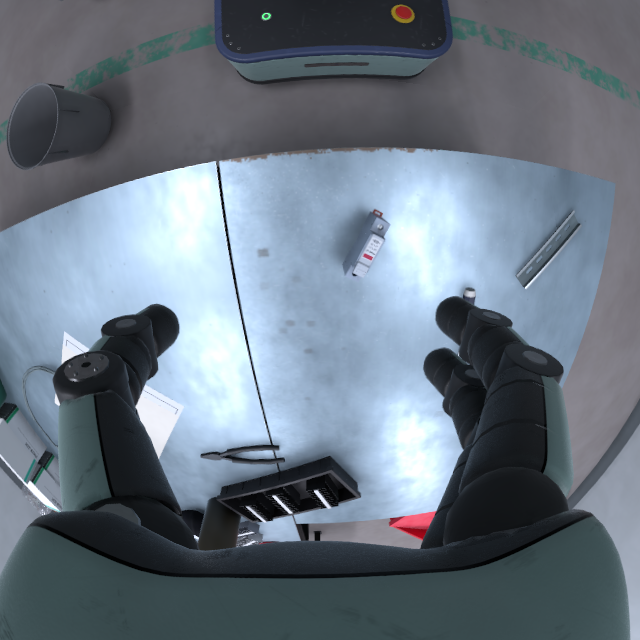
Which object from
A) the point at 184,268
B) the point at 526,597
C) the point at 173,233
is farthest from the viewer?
the point at 184,268

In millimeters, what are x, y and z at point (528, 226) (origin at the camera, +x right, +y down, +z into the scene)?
(303, -136, 365)

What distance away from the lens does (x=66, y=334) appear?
0.447m

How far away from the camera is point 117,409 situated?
6.9 centimetres

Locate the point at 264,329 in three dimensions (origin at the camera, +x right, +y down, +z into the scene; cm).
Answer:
(-8.0, 1.4, 44.2)

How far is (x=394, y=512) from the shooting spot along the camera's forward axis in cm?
72.3

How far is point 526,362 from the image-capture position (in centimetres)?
8.2

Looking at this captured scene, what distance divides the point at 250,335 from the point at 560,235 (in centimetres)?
50.7

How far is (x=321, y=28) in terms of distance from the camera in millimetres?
407

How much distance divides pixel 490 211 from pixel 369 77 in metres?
0.522

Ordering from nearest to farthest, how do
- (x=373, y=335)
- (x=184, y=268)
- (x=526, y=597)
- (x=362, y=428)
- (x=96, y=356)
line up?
(x=526, y=597) < (x=96, y=356) < (x=184, y=268) < (x=373, y=335) < (x=362, y=428)

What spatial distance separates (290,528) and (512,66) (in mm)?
1557

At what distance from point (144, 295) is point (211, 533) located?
0.566m

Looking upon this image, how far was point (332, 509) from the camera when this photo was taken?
2.300 feet

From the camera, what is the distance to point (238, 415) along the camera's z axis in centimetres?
52.7

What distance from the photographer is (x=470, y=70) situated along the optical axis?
0.616 m

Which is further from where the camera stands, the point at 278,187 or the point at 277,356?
the point at 277,356

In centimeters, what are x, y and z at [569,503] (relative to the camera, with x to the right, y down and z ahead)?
(240.1, 176.6, 191.1)

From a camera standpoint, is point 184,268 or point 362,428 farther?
point 362,428

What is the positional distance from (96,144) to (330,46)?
740 millimetres

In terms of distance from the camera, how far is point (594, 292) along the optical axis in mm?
412

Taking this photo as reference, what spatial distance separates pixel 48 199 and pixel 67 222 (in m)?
0.780
